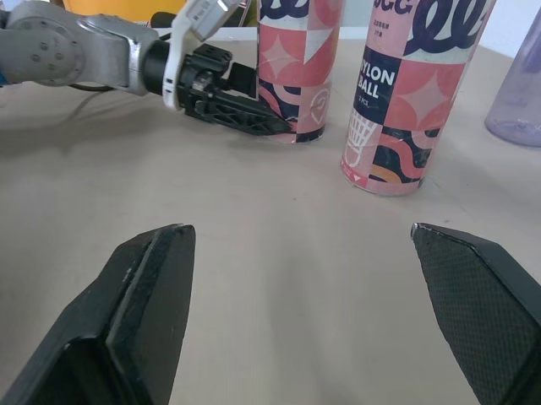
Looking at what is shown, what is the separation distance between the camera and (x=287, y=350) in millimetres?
148

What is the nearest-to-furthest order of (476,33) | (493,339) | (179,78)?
(493,339)
(476,33)
(179,78)

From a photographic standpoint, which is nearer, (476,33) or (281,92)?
(476,33)

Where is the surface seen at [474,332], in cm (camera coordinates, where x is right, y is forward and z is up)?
(4.5, 7.2, -2.8)

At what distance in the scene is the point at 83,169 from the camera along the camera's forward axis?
0.248 meters

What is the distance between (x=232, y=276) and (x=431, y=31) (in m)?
0.168

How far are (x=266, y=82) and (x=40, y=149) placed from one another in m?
0.190

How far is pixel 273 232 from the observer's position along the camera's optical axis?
20.5 centimetres

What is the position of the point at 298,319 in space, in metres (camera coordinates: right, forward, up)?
(0.013, 0.160, -0.056)

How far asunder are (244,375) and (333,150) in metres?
0.199

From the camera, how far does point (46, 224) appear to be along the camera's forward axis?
0.201 meters

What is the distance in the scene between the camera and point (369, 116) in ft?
0.708

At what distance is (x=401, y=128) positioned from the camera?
0.208 m

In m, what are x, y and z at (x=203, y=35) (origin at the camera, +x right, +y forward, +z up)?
(-0.054, 0.262, 0.135)

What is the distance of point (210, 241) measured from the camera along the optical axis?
0.645 feet

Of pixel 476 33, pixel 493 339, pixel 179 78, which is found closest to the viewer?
pixel 493 339

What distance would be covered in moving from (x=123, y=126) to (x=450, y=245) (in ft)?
0.968

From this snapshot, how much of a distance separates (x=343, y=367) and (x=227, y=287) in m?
0.067

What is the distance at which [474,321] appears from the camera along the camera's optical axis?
0.072m

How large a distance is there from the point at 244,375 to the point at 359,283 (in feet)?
0.252

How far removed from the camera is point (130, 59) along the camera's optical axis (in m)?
0.278

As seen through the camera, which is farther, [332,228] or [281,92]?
[281,92]

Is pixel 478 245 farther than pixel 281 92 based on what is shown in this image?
No
